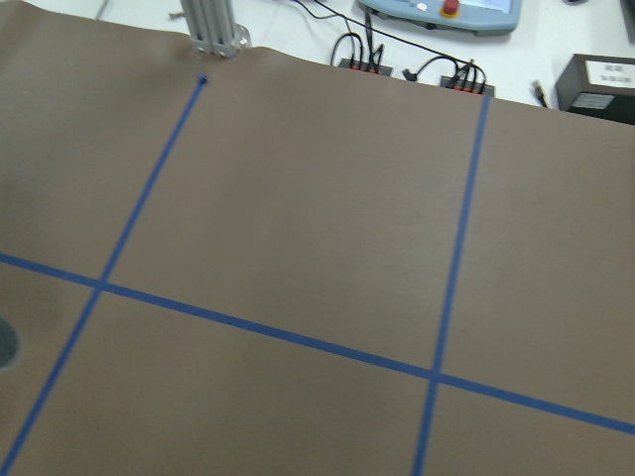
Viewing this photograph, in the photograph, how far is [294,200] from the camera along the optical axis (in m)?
0.582

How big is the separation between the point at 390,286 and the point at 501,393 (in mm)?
161

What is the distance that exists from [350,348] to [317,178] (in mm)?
223

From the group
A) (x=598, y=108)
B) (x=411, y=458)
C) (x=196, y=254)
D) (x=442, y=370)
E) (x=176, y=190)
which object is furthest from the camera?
(x=598, y=108)

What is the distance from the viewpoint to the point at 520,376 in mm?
489

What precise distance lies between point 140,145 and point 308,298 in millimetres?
315

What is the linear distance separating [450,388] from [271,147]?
37.1 cm

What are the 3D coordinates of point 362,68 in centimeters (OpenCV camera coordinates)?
(7.3, -27.9, 76.4)

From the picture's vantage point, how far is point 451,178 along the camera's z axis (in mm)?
594

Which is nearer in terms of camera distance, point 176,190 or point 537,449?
point 537,449

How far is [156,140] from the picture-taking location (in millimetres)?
623

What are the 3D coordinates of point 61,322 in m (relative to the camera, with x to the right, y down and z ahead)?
(-0.290, 0.097, 0.516)

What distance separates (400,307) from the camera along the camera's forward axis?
52.1cm

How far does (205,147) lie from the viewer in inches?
24.32

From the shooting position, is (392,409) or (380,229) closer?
(392,409)

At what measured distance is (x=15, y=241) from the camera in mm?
560

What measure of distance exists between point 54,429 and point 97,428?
45mm

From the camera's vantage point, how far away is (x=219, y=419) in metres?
0.471

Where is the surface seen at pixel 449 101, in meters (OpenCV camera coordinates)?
(0.185, -0.191, 0.649)

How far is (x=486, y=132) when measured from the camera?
626 millimetres

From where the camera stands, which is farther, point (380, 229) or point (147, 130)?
point (147, 130)

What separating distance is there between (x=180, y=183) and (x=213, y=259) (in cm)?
11.9

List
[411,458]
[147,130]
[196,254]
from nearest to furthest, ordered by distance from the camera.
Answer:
[411,458] → [196,254] → [147,130]
